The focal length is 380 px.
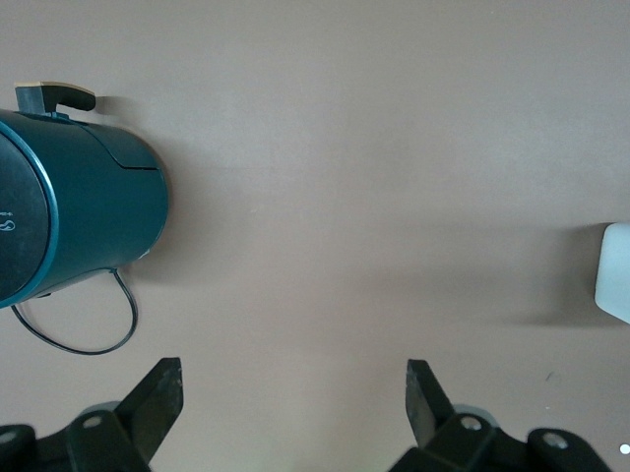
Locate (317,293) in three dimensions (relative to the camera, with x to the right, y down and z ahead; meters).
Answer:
(-0.001, 0.089, 0.637)

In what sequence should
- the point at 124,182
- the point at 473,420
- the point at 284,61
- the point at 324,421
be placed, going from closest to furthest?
the point at 473,420, the point at 124,182, the point at 284,61, the point at 324,421

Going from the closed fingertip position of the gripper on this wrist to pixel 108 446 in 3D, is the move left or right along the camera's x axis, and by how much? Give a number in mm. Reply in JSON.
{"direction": "left", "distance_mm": 41}

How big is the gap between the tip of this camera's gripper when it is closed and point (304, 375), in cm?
52.5

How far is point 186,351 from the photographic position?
0.67 meters

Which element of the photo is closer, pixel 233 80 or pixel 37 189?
pixel 37 189

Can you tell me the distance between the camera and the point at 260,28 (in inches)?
22.74

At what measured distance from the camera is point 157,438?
0.13 meters

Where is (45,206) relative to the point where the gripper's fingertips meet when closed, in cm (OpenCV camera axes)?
(-26.2, -9.6, 21.3)

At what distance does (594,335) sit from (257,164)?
0.62m

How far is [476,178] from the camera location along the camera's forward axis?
59.4 centimetres

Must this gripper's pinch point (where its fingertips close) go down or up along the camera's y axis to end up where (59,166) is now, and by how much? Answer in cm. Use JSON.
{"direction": "up", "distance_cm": 13.9}

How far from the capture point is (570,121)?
57.4 cm

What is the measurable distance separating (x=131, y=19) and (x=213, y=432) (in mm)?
707

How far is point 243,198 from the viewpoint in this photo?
61.9 centimetres

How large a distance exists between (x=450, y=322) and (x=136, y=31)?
0.68 meters

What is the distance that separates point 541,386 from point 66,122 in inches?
32.56

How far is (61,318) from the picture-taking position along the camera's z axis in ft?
2.19

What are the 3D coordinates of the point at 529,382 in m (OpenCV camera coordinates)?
(0.357, 0.240, 0.639)

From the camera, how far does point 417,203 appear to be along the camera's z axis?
1.985ft

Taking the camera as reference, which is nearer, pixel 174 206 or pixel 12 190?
pixel 12 190

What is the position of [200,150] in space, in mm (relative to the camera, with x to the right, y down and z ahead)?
(-189, -144, 612)

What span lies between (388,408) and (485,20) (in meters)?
0.64

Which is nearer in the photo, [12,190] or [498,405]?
[12,190]

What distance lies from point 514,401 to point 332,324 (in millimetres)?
339

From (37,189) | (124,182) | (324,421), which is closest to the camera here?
(37,189)

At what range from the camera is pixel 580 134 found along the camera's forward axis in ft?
1.89
